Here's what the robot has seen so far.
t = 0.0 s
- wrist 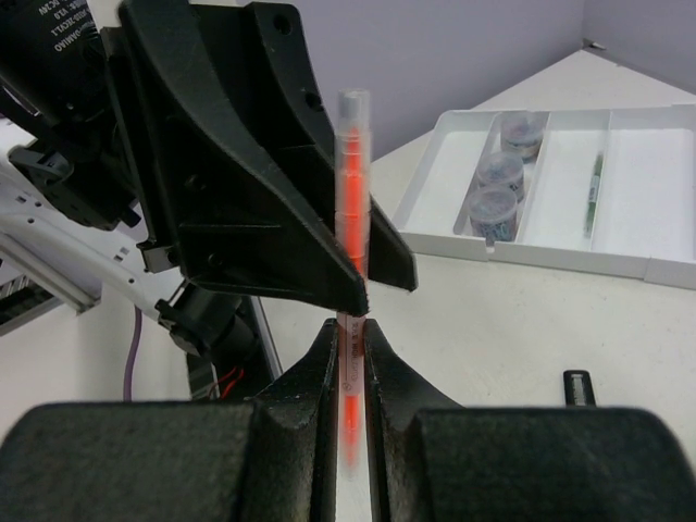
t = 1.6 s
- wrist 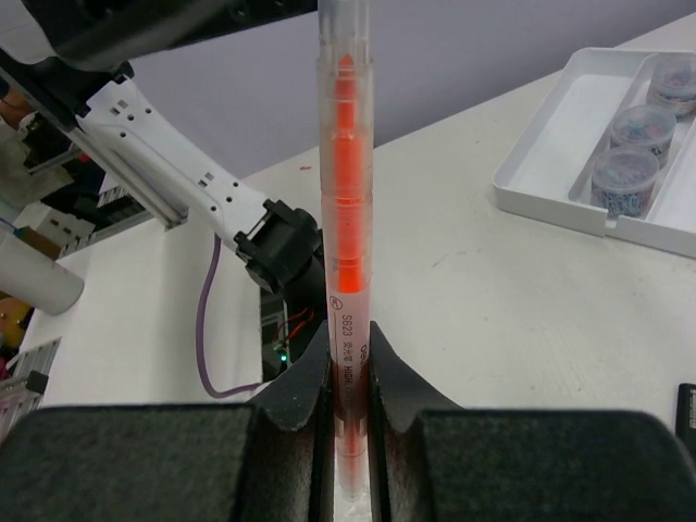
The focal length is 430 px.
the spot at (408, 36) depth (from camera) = 612 millimetres
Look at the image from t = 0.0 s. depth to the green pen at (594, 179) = 564 millimetres
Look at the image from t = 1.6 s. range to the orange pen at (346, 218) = 81 millimetres
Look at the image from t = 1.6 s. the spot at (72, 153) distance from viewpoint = 1260 millimetres
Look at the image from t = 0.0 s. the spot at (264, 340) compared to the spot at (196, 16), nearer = the spot at (196, 16)
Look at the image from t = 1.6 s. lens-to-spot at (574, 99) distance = 587 millimetres
